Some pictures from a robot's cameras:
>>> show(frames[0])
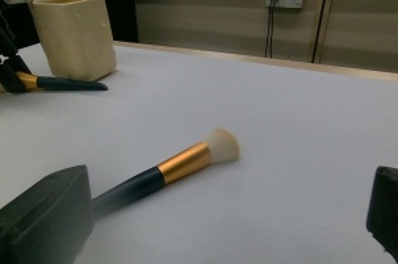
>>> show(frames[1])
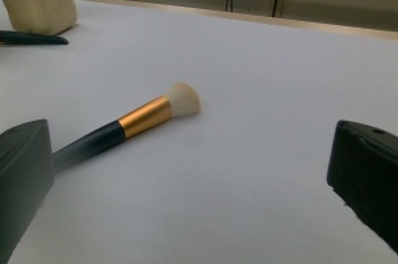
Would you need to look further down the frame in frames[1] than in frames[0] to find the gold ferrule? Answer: no
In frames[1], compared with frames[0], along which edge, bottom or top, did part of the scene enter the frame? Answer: bottom
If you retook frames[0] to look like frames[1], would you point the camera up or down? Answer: down
